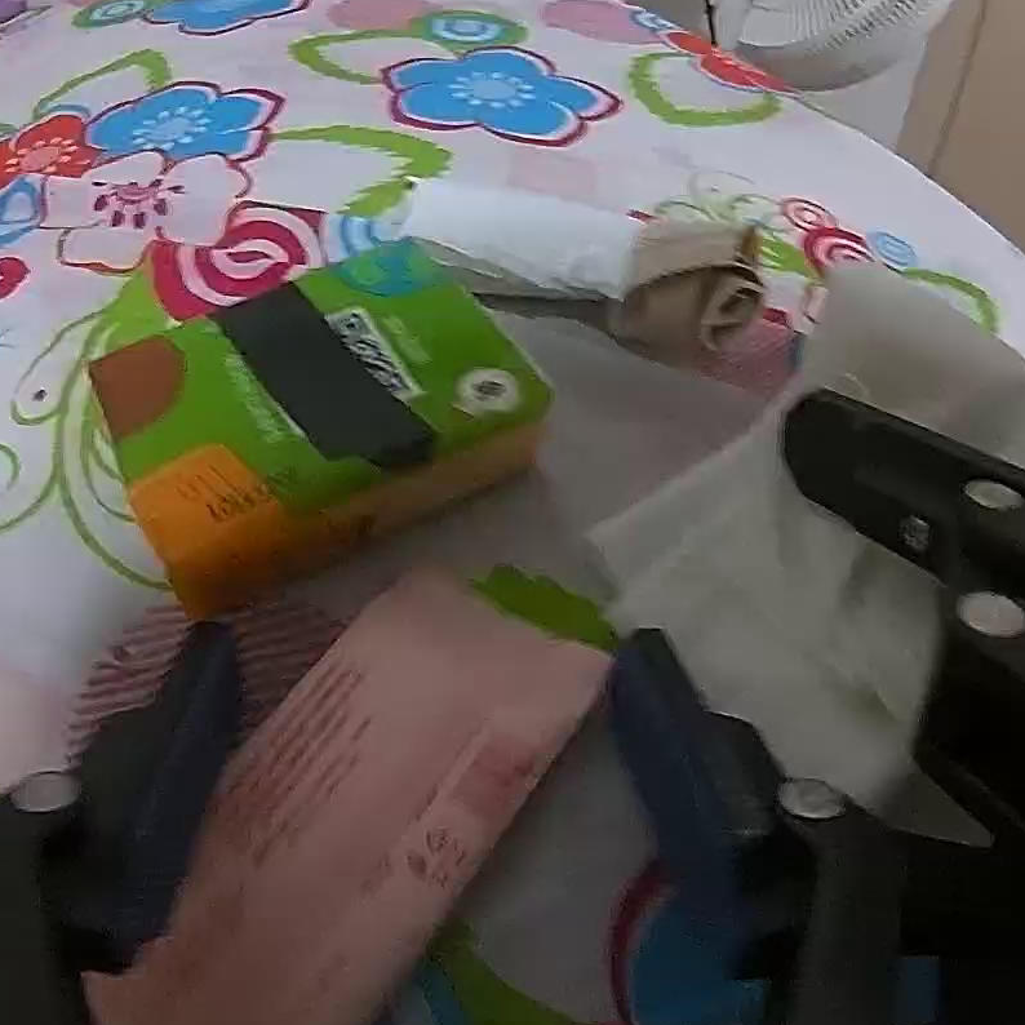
[request] Depth of the green tissue pack located at column 320, row 413 from the viewer?
[reply] 13.3 cm
[request] Find the true width of the green tissue pack located at column 320, row 413.
[reply] 7.2 cm
[request] Does the table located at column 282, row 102 or the pink tissue pack located at column 359, row 839 sit farther from the camera?
[reply] the table
